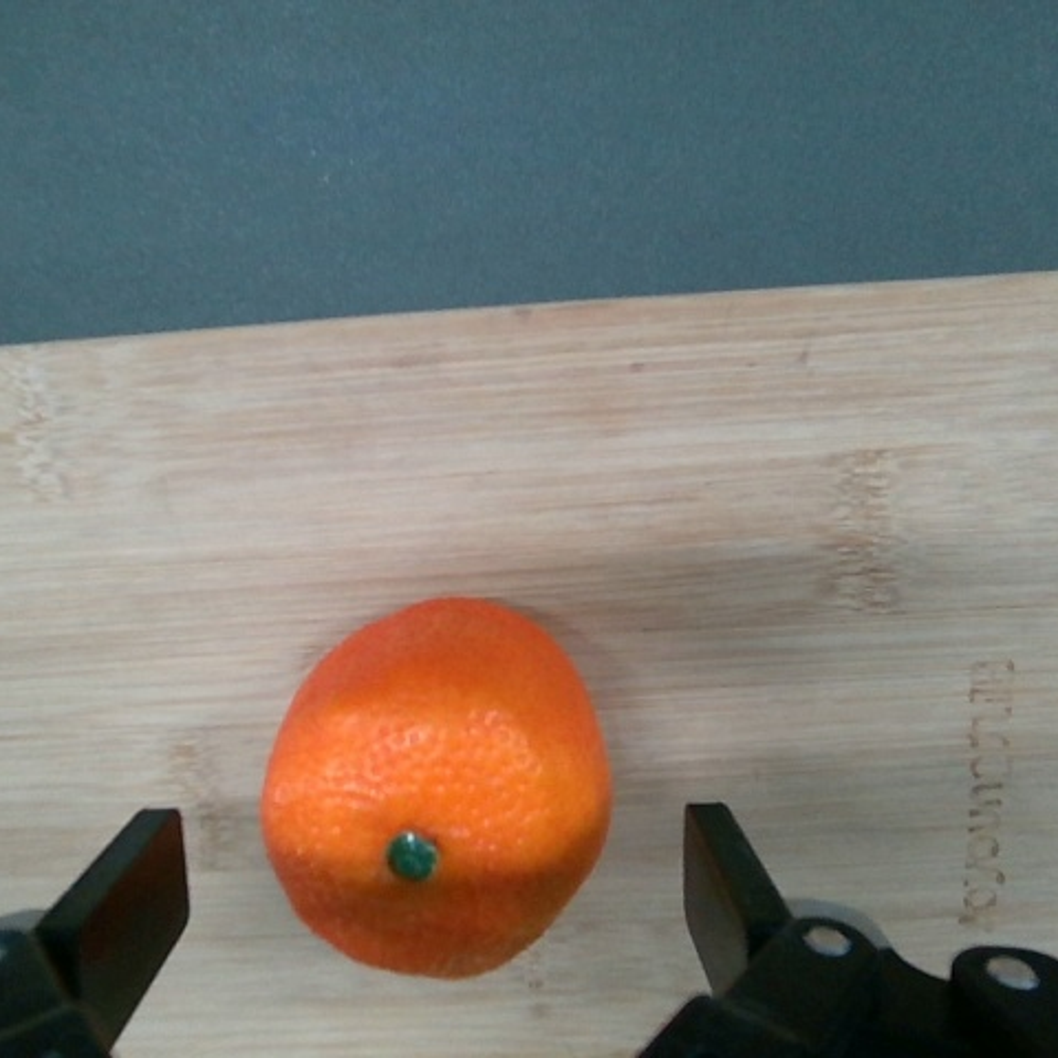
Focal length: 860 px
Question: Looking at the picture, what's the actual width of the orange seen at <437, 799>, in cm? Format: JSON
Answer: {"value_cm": 6.4}

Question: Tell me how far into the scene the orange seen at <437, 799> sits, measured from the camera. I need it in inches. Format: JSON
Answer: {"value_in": 5.7}

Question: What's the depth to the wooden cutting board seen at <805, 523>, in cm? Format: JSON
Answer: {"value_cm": 18.9}

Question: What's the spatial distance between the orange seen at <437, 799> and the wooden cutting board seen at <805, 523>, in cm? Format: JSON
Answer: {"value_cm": 10.2}

